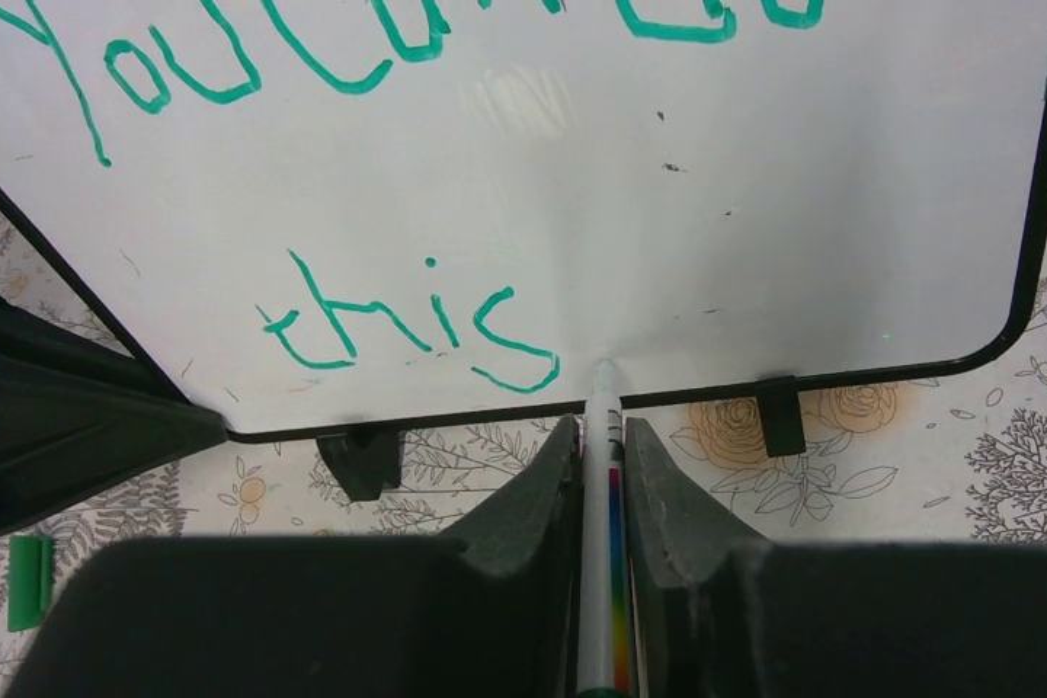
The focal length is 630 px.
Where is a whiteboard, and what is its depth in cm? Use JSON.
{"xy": [434, 199], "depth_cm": 17.4}
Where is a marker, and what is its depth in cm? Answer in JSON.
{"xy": [605, 631], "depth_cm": 8.9}
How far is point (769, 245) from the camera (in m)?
0.171
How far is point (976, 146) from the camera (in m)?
0.148
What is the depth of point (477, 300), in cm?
19.5
